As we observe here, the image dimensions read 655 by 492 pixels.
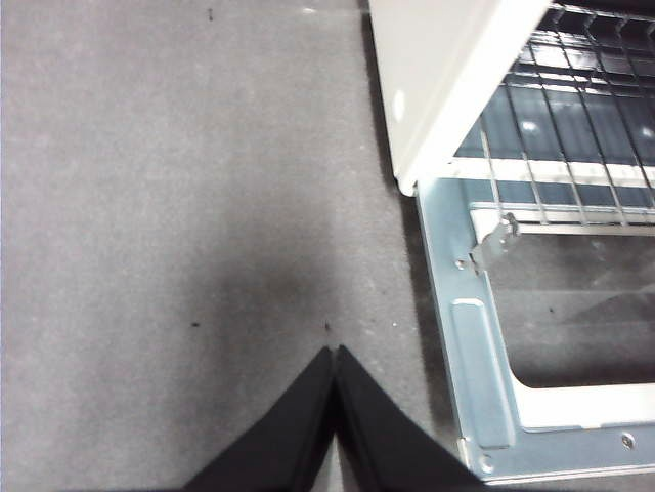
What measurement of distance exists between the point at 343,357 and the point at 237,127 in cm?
25.0

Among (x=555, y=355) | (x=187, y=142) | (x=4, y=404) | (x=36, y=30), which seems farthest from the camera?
(x=36, y=30)

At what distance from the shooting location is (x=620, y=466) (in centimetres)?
21.8

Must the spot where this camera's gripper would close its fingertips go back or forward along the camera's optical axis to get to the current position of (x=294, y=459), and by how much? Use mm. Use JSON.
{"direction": "back", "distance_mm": 49}

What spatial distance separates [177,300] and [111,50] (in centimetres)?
20.1

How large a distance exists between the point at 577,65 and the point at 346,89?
0.610 ft

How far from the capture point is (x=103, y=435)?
0.745 feet

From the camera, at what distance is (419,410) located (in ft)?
0.849

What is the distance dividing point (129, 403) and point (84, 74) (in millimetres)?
228

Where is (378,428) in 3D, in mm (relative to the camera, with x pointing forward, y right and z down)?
(79, 7, 31)

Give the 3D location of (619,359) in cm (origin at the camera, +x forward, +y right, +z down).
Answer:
(29.5, 18.0, 7.1)

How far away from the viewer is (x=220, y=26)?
1.207 feet

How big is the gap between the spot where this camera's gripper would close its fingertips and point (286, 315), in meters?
0.150

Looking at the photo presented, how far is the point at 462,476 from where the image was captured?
66 millimetres

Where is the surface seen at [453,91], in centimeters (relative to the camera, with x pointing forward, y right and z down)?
(21.8, 5.5, -7.2)

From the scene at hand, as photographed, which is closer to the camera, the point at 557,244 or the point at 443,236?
the point at 443,236

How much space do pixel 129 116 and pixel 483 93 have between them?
9.02 inches

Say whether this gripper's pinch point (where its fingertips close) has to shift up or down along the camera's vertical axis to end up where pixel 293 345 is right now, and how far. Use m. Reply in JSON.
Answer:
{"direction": "down", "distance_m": 0.026}

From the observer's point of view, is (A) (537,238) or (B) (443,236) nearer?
(B) (443,236)

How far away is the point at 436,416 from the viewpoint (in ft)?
0.849

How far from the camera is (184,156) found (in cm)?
30.7

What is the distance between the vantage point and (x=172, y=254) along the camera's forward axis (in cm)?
27.5

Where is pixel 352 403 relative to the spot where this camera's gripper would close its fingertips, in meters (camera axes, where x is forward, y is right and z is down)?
(-0.034, 0.002, 0.000)

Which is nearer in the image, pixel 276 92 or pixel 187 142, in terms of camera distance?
pixel 187 142

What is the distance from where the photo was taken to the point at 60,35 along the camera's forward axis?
1.102 feet

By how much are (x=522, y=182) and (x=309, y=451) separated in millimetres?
258

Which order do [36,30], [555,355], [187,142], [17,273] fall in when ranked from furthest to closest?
[36,30] > [187,142] > [555,355] > [17,273]
